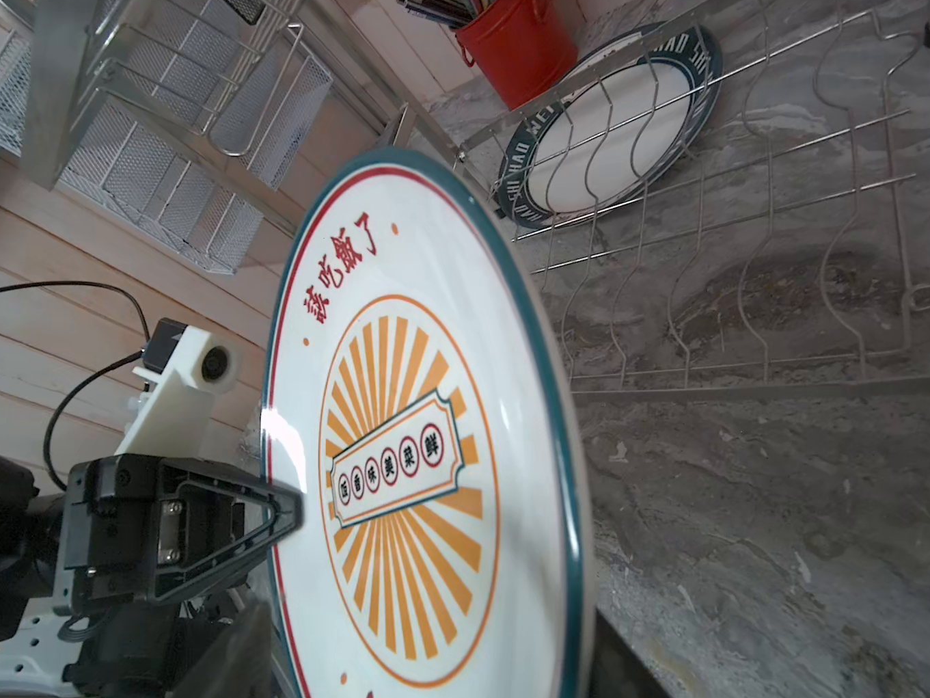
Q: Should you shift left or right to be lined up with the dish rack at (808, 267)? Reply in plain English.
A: Measured against the claw, the dish rack at (808, 267) lies right.
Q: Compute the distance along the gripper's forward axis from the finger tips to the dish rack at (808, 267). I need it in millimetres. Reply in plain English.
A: Depth-wise, along the approach, the dish rack at (808, 267) lies in front of the fingers by 196 mm.
